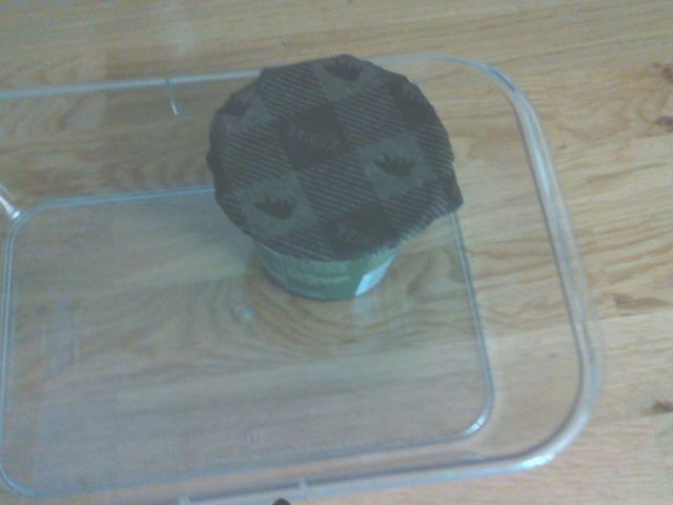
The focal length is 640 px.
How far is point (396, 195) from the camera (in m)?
0.243
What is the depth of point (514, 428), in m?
0.304
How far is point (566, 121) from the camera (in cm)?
36.7
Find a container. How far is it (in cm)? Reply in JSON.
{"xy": [569, 316], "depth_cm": 32.5}
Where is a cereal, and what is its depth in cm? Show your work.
Pixel: (331, 158)
Edge pixels: (245, 232), (425, 99)
Apparent size = sqrt((425 - 245)^2 + (232 - 99)^2) = 224 px
True size: about 9.2 cm
Depth = focal length * true size / apparent size = 640 * 9.2 / 224 = 26.3 cm
